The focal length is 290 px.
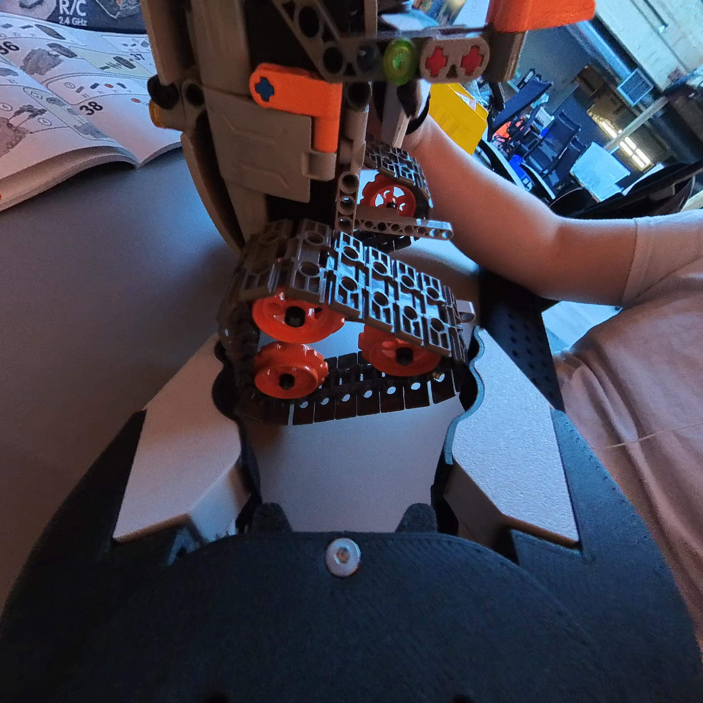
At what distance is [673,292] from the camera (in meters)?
0.324

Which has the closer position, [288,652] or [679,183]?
[288,652]

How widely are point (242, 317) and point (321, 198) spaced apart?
0.172 ft

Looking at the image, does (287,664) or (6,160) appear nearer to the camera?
(287,664)

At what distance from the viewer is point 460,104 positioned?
1.645 ft

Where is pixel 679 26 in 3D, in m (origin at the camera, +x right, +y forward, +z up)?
(4.607, 4.145, 4.566)

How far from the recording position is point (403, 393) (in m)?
0.123

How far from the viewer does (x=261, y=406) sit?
0.430 ft

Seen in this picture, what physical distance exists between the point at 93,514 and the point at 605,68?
293.90 inches

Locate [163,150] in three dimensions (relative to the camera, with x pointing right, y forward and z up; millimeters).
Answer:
(-132, 207, 141)

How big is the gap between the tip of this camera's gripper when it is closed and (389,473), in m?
0.094

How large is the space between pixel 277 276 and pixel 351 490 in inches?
4.87

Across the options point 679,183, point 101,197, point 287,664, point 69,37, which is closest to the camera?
point 287,664

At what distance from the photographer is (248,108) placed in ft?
0.277

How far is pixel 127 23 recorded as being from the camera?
0.852ft

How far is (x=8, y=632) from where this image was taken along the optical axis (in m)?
0.045

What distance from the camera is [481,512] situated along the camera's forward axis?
2.47 inches

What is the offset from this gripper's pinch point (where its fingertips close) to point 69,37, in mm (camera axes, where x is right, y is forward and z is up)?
(-206, 63, 216)

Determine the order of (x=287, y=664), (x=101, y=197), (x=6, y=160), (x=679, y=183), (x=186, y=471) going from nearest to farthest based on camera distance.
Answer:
(x=287, y=664), (x=186, y=471), (x=6, y=160), (x=101, y=197), (x=679, y=183)

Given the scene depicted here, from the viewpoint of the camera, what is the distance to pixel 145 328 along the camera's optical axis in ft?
0.481

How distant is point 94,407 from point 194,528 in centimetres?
9.5

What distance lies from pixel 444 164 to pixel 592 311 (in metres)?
3.392

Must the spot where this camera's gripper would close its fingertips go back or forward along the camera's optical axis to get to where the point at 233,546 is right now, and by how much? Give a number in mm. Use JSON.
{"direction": "back", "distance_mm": 101}

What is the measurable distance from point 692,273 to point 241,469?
0.466 m

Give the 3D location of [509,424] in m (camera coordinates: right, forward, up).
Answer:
(0.043, 0.080, -0.020)

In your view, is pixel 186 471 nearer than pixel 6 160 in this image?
Yes

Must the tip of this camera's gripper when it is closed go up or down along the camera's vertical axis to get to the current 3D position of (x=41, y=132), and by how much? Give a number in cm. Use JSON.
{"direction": "up", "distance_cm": 9.6}
